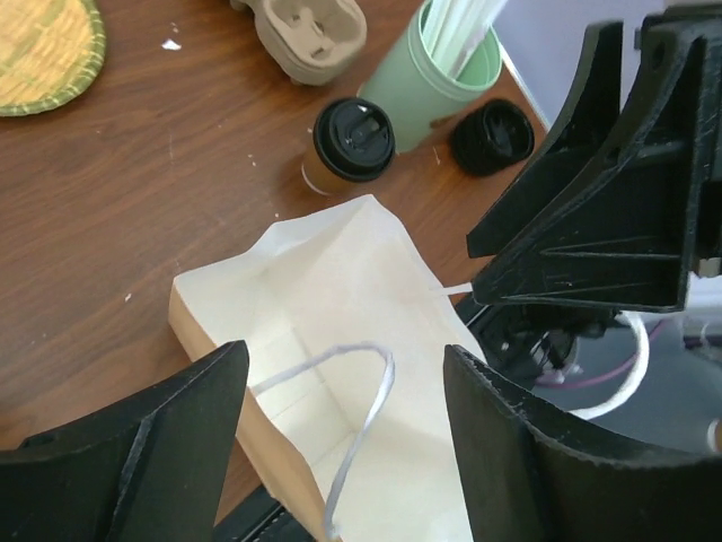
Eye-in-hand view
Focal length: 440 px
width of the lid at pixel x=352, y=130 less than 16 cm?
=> Yes.
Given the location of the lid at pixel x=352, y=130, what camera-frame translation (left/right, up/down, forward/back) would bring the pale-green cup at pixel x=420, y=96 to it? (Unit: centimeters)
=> left by 7.1 / down by 4.6 / back by 3.0
